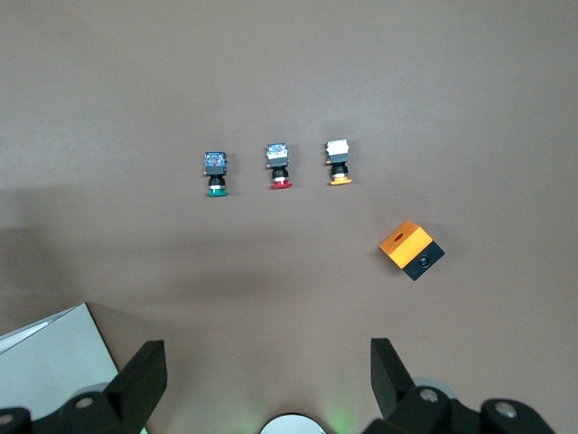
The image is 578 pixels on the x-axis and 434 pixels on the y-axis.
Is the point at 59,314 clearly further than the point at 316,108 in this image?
Yes

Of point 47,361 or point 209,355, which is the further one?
point 209,355

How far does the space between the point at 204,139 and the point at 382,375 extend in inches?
22.88

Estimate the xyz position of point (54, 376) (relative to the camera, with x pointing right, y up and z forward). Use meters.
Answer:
(-0.377, -0.252, 0.552)

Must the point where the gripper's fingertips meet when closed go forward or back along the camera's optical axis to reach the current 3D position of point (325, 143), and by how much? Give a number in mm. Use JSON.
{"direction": "forward", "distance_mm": 473}

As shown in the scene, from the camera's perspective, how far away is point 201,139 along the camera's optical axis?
64.0cm

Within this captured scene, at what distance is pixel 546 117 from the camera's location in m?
0.618

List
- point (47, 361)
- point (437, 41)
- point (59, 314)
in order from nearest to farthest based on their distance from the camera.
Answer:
1. point (47, 361)
2. point (437, 41)
3. point (59, 314)

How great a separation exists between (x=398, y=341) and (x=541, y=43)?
1.951ft

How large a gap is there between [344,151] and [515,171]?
0.318 m

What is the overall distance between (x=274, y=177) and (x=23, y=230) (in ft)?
1.640

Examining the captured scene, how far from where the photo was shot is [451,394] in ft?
2.310

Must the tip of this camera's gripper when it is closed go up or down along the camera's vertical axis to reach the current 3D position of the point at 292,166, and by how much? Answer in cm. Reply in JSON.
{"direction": "up", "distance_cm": 15.4}

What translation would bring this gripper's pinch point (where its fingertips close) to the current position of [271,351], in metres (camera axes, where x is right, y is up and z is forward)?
(-0.029, -0.206, 0.535)

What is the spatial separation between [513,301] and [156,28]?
2.736ft

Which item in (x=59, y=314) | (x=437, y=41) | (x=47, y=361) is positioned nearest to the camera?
(x=47, y=361)

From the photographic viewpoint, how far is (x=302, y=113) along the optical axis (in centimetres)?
63.0

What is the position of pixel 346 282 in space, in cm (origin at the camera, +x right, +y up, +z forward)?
(10.6, -12.4, 67.4)

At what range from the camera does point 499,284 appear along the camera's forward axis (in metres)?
0.666

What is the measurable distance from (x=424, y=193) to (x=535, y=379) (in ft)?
1.457

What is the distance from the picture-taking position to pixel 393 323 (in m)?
0.684

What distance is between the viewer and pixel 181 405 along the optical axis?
0.721m

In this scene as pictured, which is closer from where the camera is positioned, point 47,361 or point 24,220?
point 47,361

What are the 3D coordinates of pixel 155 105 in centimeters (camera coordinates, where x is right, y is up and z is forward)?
(-24.6, 20.6, 63.3)

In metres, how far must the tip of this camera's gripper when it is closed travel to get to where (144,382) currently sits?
0.057

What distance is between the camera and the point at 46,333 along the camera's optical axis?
0.567 metres

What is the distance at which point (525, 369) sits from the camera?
0.692 metres
